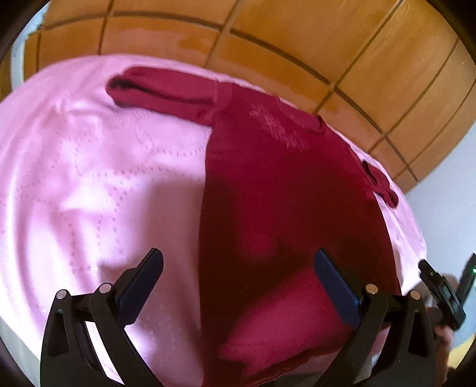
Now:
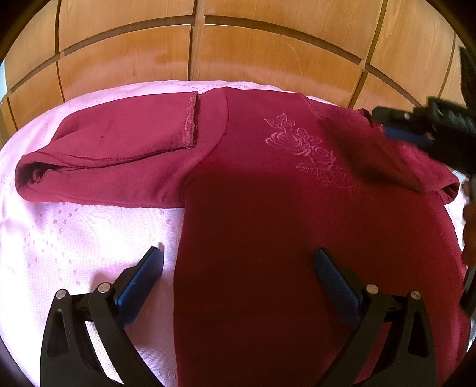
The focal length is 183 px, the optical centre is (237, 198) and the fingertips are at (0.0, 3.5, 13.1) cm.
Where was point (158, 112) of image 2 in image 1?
[200, 84]
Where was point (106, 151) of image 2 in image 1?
[174, 93]
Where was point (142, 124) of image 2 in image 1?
[192, 87]
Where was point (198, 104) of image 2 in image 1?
[219, 87]
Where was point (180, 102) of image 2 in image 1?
[211, 83]
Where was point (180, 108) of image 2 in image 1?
[211, 86]
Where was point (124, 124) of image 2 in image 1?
[181, 84]
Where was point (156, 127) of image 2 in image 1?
[200, 91]
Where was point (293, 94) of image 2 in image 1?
[271, 95]
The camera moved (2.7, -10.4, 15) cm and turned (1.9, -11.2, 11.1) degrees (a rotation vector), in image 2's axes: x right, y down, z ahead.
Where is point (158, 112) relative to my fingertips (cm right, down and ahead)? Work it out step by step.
In image 1: (200, 84)
Lens distortion: too large to triangulate
Depth by eye ≈ 15.3 cm
Right of the camera ≈ -7.7 cm
Down from the camera ≈ -8.4 cm
Offset = (right, down, depth) − fingertips = (-7.7, -8.4, 15.3) − (0.0, 3.5, 13.1) = (-7.7, -11.9, 2.2) cm
Would closing now pinch that exact spot? no
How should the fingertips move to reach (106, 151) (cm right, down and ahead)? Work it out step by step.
In image 1: (174, 93)
Lens distortion: noticeable, but triangulation still works here
With the camera's turn undone = (174, 93) rotated by (-1.9, 11.2, -11.1) degrees = (196, 116)
Disparity in x = 196 − 106 = 90 px
Pixels from centre = 196 − 237 = -41 px
Depth = (focal length × move right − pixels from centre × move ahead) / disparity = (183 × 2.7 − (-41) × 15) / 90 = (494.1 − (-615)) / 90 = 1109.1 / 90 = 12.3 cm
Right of the camera ≈ -11.1 cm
Down from the camera ≈ -4.0 cm
Offset = (right, down, depth) − fingertips = (-11.1, -4.0, 12.3) − (0.0, 3.5, 13.1) = (-11.1, -7.5, -0.8) cm
Would closing now pinch that exact spot? no
